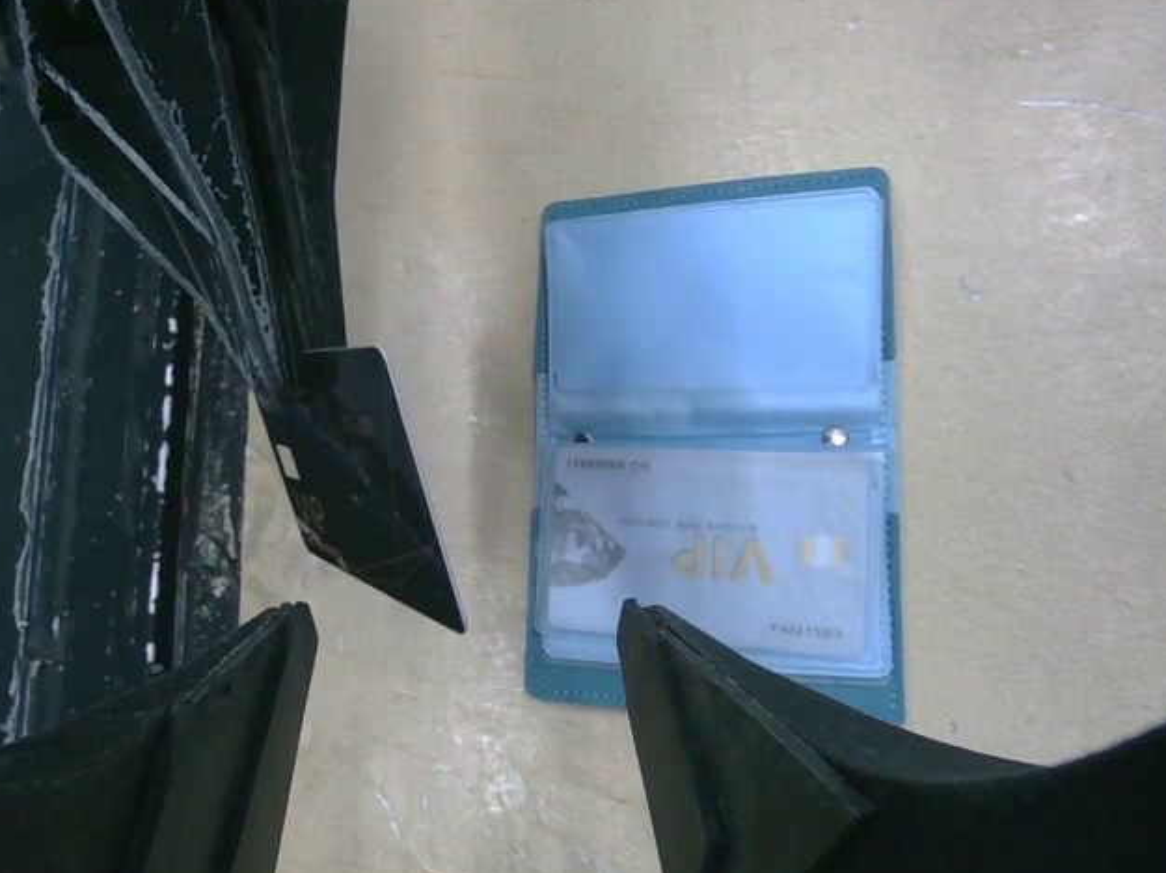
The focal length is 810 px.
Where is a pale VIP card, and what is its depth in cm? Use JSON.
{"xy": [721, 535], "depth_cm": 22.7}
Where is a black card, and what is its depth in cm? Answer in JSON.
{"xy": [338, 436], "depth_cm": 15.6}
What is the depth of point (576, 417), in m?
0.251
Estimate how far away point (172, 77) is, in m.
0.131
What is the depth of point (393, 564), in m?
0.154
